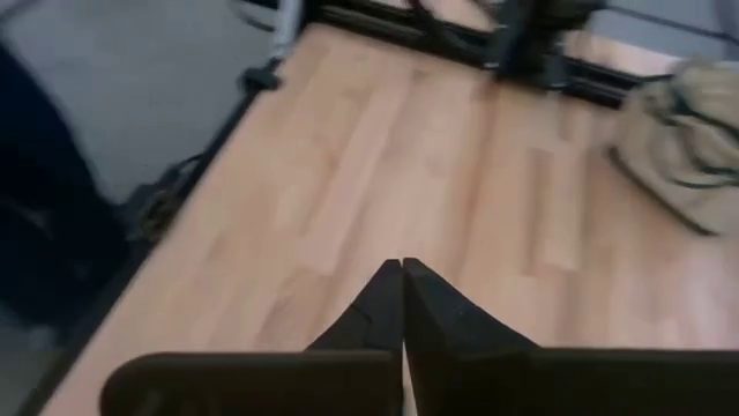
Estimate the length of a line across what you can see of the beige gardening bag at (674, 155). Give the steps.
True size ≈ 18.4 cm
Opposite edges: (674, 67), (674, 213)
Size in pixels = 213 - 67 = 146 px
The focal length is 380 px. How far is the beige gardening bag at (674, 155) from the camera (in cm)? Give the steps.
Distance from the camera = focal length * true size / size in pixels = 380 * 18.4 / 146 = 47.9 cm
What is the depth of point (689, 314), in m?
0.428
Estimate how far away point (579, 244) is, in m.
0.461
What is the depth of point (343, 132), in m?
0.519
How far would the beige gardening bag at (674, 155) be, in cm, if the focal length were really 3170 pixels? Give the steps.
Distance from the camera = focal length * true size / size in pixels = 3170 * 18.4 / 146 = 399.5 cm
